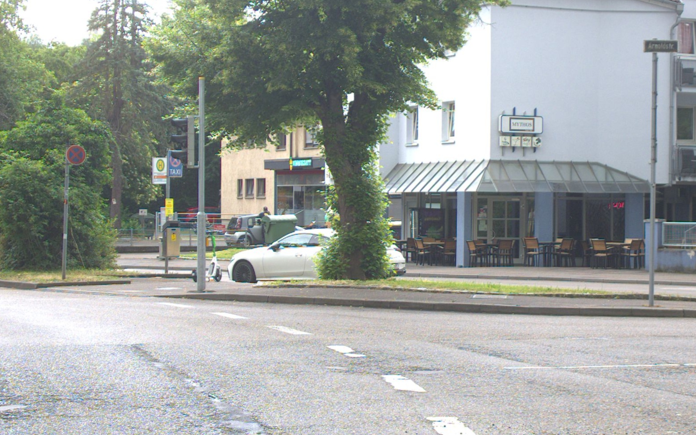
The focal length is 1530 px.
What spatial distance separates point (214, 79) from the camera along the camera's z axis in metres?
30.3

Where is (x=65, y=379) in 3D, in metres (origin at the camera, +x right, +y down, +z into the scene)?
(-2.53, 1.44, 13.73)

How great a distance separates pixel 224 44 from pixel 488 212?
24.0 metres

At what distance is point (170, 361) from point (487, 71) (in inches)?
1353

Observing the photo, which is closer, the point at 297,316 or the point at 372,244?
the point at 297,316

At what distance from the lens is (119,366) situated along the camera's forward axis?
14852 mm

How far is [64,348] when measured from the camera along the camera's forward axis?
16.7m

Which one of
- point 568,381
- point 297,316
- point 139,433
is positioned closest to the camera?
point 139,433

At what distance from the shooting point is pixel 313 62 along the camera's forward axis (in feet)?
96.7

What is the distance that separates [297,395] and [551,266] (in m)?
34.2

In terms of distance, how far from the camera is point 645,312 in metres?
23.4

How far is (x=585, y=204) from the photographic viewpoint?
56.9 meters

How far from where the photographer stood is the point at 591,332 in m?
20.4

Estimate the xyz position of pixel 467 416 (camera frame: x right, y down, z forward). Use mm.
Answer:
(889, 1475, 11424)

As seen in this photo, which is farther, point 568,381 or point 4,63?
point 4,63

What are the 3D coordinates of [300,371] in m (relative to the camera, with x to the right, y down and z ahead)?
(-0.45, 1.46, 14.52)

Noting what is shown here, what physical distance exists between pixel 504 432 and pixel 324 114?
20.4 metres

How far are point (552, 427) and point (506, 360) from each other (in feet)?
16.8

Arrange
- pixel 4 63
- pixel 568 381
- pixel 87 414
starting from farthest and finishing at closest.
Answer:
pixel 4 63 → pixel 568 381 → pixel 87 414

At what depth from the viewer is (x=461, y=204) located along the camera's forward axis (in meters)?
54.8

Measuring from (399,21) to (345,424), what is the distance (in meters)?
18.7

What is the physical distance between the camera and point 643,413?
11797mm

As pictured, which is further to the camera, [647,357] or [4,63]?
[4,63]
